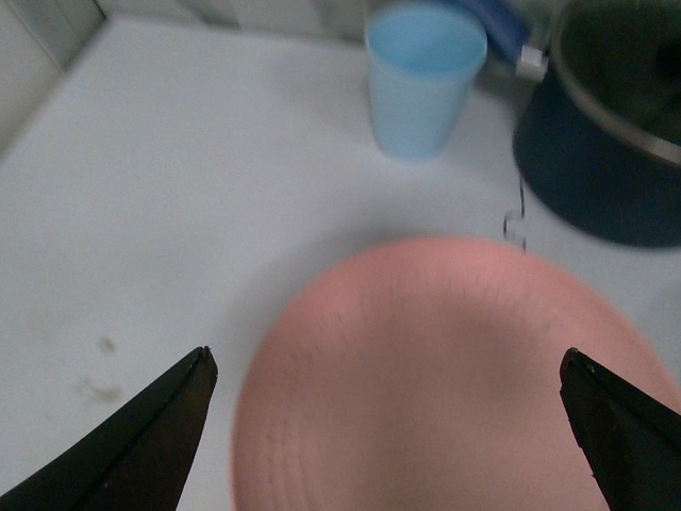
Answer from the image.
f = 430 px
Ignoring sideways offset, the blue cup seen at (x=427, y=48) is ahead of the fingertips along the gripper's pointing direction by 25.5 centimetres.
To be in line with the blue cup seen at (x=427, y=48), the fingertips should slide 5.3 centimetres right.
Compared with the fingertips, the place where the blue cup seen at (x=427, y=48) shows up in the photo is higher.
